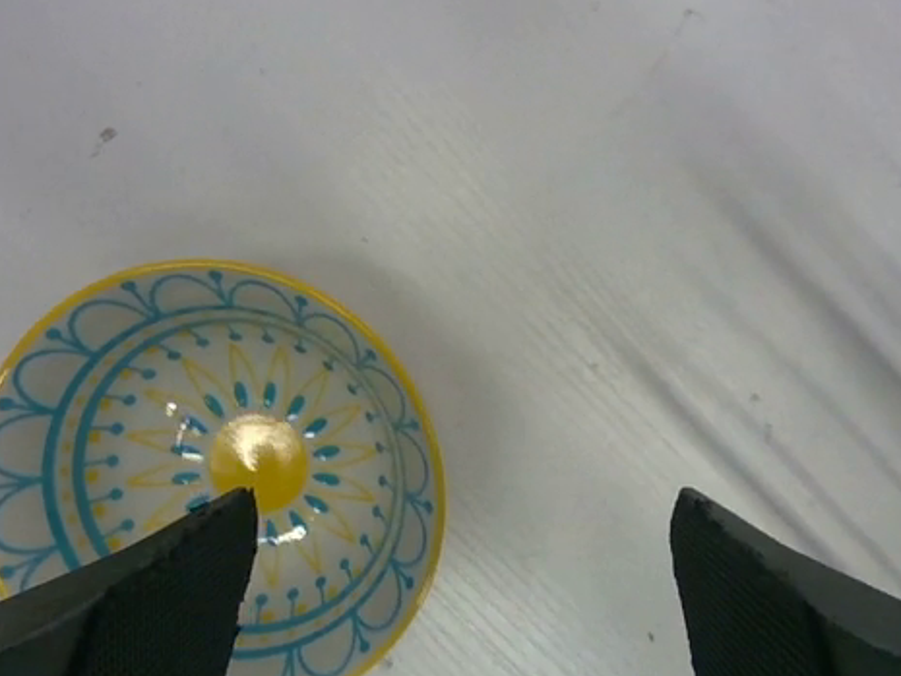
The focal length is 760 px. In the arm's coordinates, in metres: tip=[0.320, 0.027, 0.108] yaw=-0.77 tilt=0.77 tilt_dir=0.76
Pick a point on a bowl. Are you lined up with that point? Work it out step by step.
Bowl: at (181, 384)
Spot straight below the gripper: (456, 470)
Offset right in the picture: about -0.082 m
Offset up in the picture: about 0.029 m
Picture right, in the arm's axes = (cos(yaw), sin(yaw)) = (cos(-0.77), sin(-0.77)) = (0.718, -0.696)
Picture up, in the arm's axes = (-sin(yaw), cos(yaw)) = (0.696, 0.718)
Move = offset right * picture right + offset up * picture up = -0.082 * (0.718, -0.696) + 0.029 * (0.696, 0.718) = (-0.039, 0.078) m
Target = tip + move = (0.320, 0.027) + (-0.039, 0.078) = (0.281, 0.105) m
Length of the move = sqrt((-0.039)^2 + 0.078^2) = 0.087 m
Lined up (within 0.02 m)? 0.087 >= 0.02, so no
